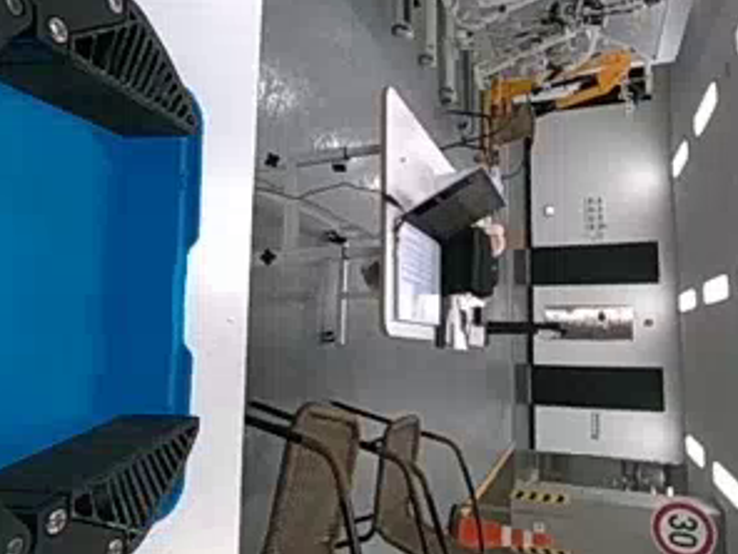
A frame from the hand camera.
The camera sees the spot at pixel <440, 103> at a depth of 456.5 cm.
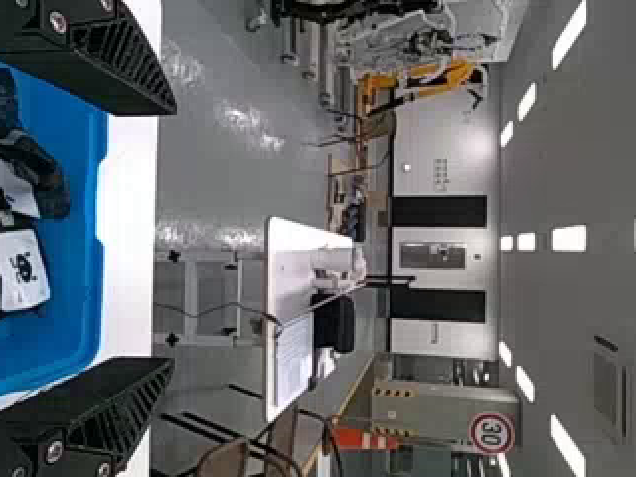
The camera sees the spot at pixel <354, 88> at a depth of 597.4 cm.
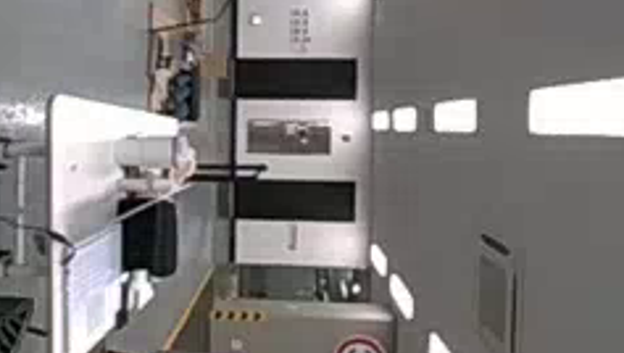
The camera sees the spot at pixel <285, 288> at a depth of 1000.5 cm.
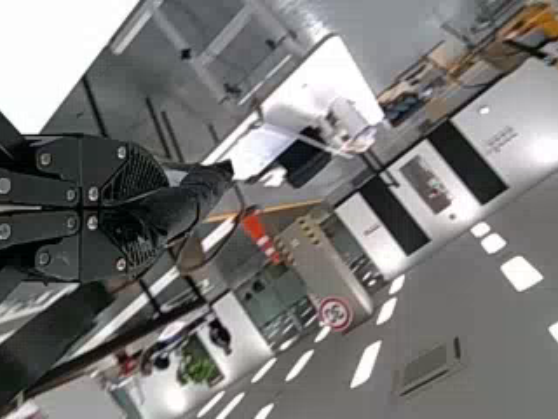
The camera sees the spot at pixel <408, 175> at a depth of 994.1 cm.
